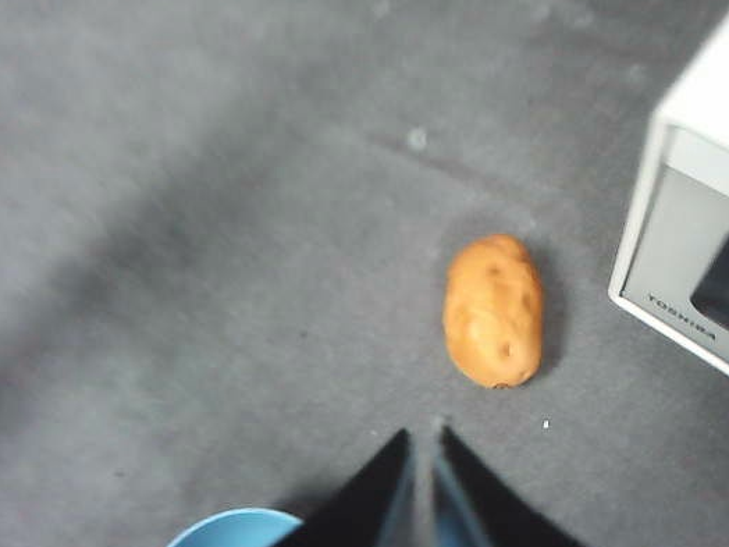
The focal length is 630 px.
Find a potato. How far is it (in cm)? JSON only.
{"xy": [494, 288], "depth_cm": 35.6}
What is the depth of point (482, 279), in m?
0.360
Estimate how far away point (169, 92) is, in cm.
51.2
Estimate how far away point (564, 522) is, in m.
0.361
